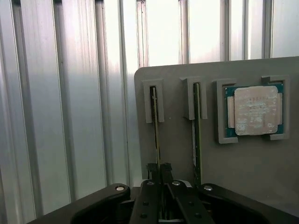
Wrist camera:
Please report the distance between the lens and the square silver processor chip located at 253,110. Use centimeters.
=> 16.0 centimeters
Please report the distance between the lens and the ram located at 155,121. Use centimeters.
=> 15.5 centimeters
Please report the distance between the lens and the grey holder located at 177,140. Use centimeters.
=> 17.6 centimeters
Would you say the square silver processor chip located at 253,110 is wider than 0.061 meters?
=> nope
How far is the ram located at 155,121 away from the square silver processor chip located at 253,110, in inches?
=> 3.4 inches
